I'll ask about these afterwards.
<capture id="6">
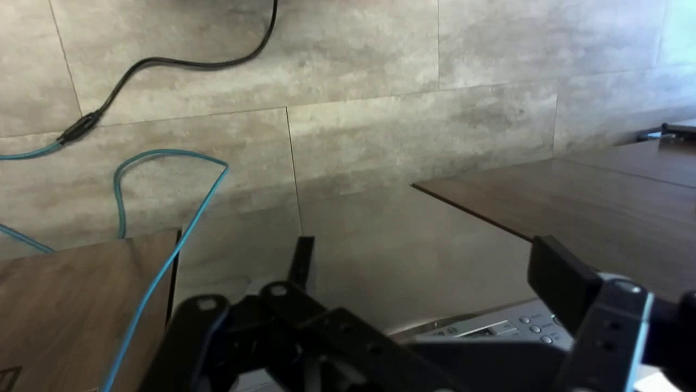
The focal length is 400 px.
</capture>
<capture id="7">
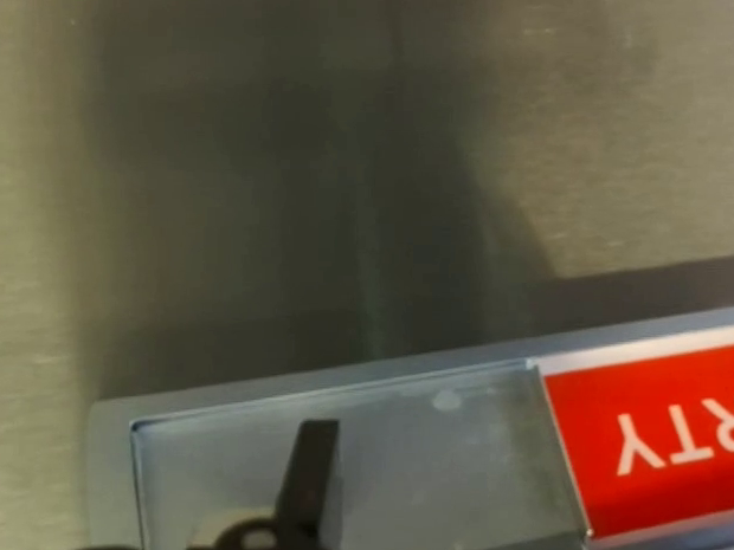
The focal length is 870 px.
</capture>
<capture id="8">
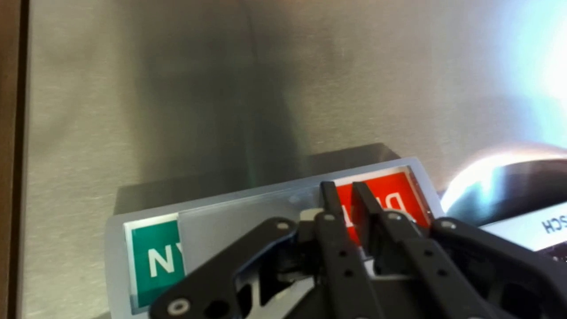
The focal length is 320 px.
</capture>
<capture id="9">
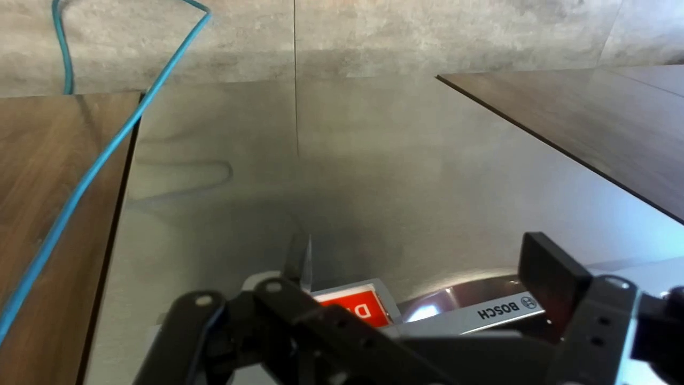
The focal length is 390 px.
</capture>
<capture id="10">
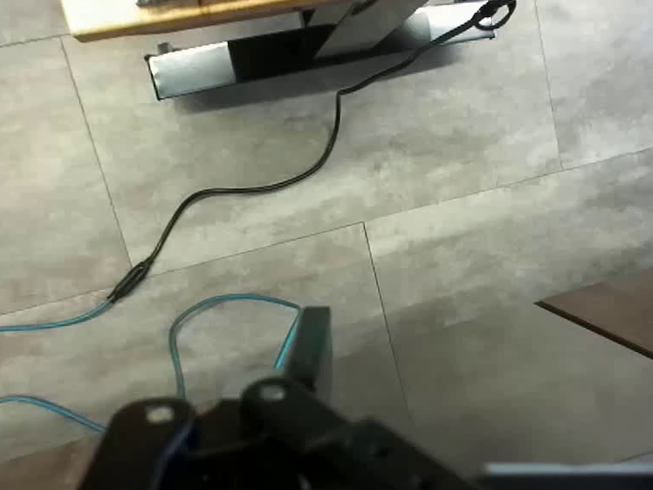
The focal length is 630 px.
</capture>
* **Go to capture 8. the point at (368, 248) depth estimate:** 0.140m
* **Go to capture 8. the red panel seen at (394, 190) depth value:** 0.193m
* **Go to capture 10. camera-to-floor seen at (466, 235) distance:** 1.272m
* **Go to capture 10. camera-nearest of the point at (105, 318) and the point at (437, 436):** the point at (437, 436)
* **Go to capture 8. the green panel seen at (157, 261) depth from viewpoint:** 0.154m
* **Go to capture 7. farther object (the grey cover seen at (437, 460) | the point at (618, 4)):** the point at (618, 4)
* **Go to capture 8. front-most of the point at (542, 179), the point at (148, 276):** the point at (148, 276)
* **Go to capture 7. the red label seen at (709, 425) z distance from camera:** 0.182m
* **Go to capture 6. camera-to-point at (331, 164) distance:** 1.068m
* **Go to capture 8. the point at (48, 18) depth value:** 0.214m
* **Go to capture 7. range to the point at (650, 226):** 0.215m
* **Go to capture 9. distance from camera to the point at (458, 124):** 0.598m
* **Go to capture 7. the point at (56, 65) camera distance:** 0.219m
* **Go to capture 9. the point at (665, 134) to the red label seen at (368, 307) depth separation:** 0.301m
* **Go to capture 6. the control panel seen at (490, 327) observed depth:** 0.447m
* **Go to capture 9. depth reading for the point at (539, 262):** 0.146m
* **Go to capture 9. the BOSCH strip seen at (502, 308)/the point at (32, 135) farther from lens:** the point at (32, 135)
